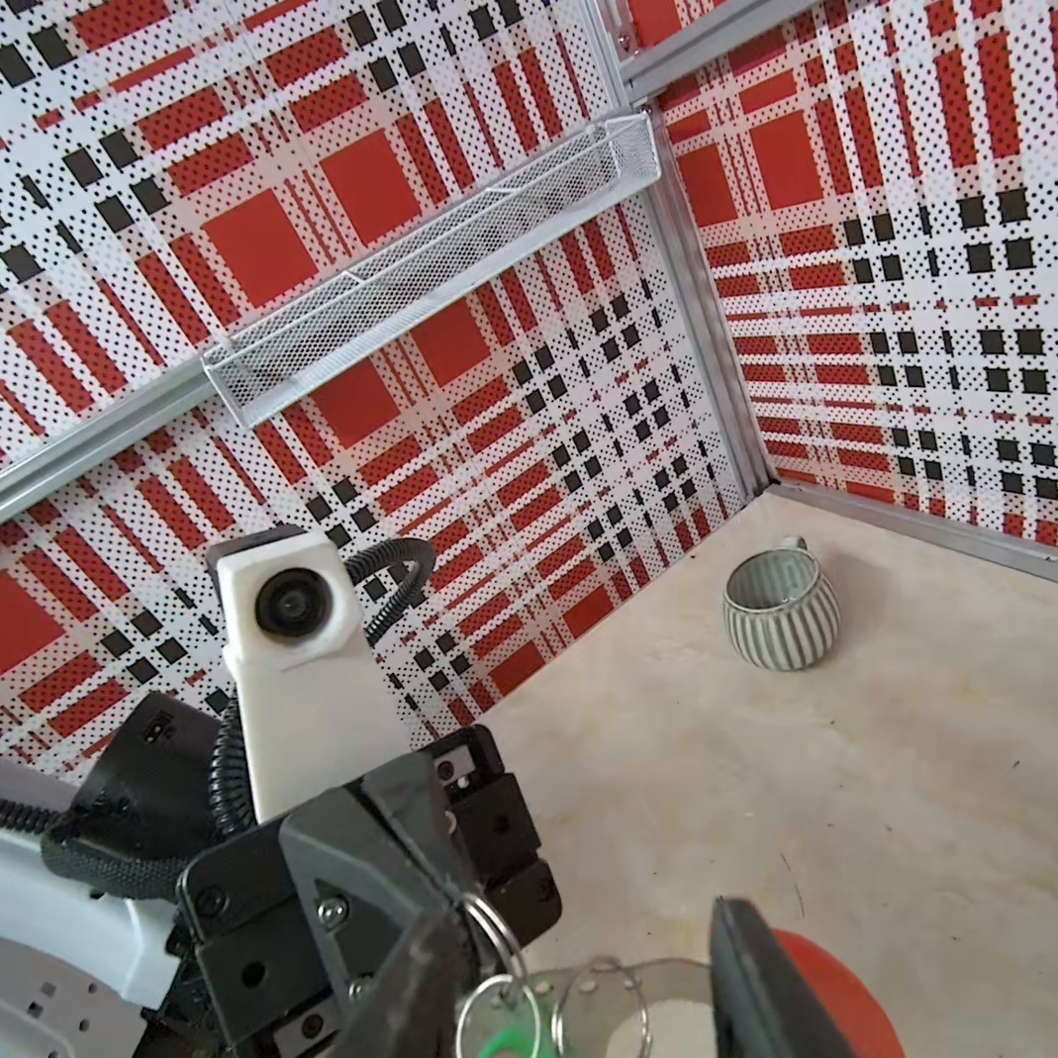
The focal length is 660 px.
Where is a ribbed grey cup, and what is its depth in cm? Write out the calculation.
Pixel: (790, 640)
Opposite edges: (753, 557), (807, 666)
Apparent size = √((807 − 753)² + (666 − 557)²) = 122 px
Physical size ≈ 10.8 cm
Depth = focal length × physical size ÷ apparent size = 660 × 10.8 ÷ 122 = 58.4 cm
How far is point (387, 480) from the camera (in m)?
0.712
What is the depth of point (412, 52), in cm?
60.7
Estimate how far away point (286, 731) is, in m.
0.206
